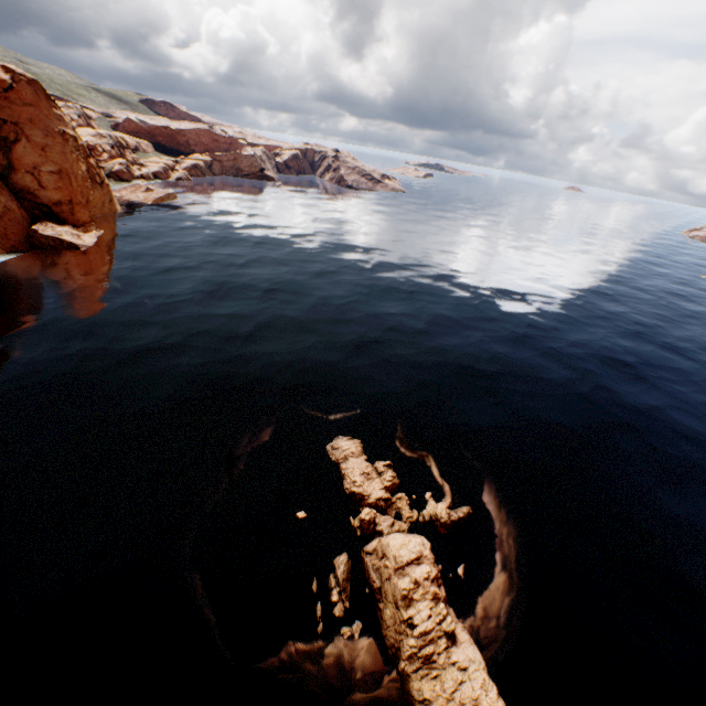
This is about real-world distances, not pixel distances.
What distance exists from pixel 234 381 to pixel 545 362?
1284 inches

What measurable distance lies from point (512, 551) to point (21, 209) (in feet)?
213

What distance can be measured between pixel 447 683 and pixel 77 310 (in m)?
41.0

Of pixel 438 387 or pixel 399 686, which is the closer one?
pixel 399 686

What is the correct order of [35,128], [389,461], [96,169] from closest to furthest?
1. [389,461]
2. [35,128]
3. [96,169]

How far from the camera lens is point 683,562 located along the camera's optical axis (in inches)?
818

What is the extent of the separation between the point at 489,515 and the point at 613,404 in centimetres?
2123

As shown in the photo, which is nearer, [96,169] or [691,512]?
[691,512]

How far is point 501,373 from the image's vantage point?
35.7 metres

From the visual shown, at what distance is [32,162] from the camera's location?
48219 mm

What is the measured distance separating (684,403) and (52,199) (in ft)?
272

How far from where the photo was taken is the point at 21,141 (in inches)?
1859

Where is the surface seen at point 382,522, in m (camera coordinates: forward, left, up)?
(19.42, -1.61, -9.32)

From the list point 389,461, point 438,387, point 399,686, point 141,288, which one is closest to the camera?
point 399,686

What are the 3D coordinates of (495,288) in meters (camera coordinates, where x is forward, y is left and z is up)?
(57.56, -23.29, 10.52)

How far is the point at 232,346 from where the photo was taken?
33094 millimetres

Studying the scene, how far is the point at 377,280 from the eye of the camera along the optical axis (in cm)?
5309

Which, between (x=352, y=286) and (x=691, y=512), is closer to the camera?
(x=691, y=512)

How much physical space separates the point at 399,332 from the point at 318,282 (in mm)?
15609

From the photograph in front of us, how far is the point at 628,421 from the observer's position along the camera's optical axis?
31.7 meters

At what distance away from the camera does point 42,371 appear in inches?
1059

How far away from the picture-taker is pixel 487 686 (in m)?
13.5

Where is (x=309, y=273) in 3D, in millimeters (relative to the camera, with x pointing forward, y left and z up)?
(52000, 6419, 11781)
